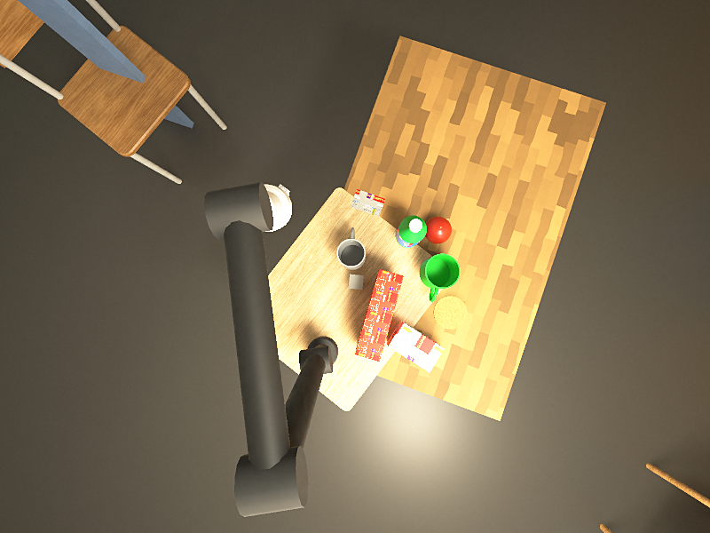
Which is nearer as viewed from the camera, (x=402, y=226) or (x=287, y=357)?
(x=402, y=226)

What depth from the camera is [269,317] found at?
1.541 ft

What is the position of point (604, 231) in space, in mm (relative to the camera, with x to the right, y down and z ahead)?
(1294, -182, 1992)

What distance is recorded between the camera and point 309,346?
1.03 m

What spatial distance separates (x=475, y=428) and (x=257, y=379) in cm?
180.6

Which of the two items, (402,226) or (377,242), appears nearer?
(402,226)

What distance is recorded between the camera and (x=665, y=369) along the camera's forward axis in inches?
76.39

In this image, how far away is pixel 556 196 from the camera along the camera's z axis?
3.509 ft

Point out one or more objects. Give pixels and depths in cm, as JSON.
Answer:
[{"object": "card", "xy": [367, 202], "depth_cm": 108.3}, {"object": "bottle", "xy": [411, 231], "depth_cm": 91.6}, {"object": "mug", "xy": [351, 252], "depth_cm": 107.2}]

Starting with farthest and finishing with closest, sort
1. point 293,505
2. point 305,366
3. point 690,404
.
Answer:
point 690,404
point 305,366
point 293,505

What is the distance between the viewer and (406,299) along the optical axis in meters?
1.06

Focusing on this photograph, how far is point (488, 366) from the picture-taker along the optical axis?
3.433ft

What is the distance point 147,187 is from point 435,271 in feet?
5.70

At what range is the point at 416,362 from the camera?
38.83 inches

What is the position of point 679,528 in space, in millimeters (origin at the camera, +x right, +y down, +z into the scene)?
(1597, 1286, 1892)

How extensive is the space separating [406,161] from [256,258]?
2.390ft

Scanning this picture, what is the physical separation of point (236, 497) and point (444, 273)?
2.556 feet

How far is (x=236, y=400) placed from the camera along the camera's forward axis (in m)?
1.99
